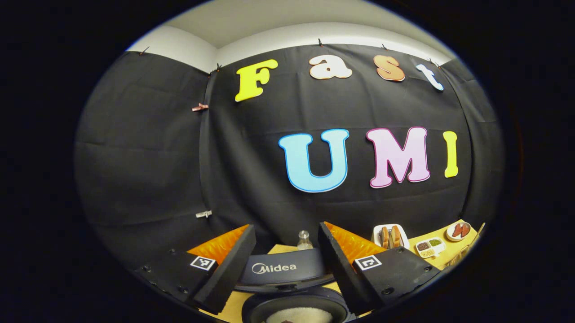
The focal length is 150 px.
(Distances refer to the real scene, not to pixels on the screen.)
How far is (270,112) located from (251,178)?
0.403 m

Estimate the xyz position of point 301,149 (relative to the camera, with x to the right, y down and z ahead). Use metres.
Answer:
(0.063, -0.082, 0.655)

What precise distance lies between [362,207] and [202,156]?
2.969ft

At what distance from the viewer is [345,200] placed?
58.5 centimetres

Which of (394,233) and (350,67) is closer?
(394,233)

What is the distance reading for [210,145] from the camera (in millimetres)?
767

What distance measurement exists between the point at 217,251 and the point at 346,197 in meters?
0.598

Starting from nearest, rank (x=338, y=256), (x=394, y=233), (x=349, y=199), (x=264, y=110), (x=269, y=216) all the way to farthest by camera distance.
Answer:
(x=338, y=256) < (x=394, y=233) < (x=349, y=199) < (x=269, y=216) < (x=264, y=110)

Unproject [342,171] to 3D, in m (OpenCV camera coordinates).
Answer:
(0.242, 0.034, 0.594)

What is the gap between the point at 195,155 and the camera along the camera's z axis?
71.6 centimetres

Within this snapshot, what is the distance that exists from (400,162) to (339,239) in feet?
2.034

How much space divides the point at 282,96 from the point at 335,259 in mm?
810

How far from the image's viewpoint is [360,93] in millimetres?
576

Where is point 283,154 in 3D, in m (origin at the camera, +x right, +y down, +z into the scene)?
(-0.018, -0.053, 0.684)

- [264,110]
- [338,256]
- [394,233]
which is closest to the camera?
[338,256]

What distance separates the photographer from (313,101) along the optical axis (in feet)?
2.158

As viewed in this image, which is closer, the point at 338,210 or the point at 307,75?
the point at 338,210

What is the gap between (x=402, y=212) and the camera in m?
0.475

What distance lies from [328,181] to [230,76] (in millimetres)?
1050

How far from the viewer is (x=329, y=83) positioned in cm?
63.1

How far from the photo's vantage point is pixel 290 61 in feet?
2.338

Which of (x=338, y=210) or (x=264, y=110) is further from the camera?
(x=264, y=110)

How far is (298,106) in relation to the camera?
677 millimetres
